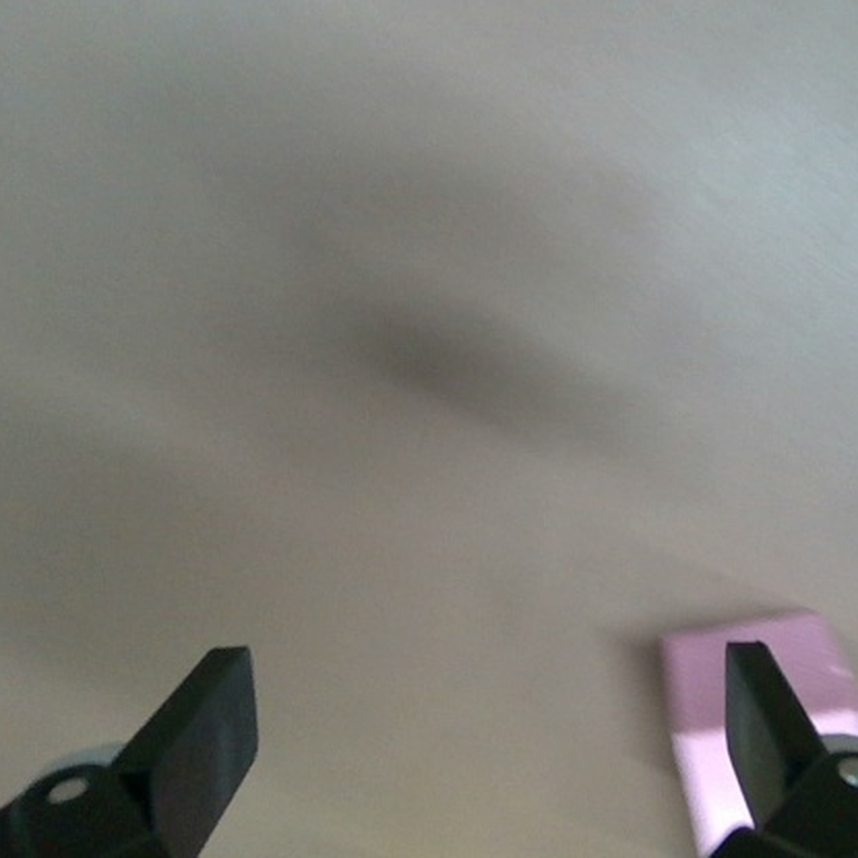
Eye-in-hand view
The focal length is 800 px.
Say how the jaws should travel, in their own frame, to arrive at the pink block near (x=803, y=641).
Right by 11.1 cm, down by 6.2 cm, forward by 13.4 cm.
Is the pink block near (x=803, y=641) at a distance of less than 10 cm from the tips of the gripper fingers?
No.
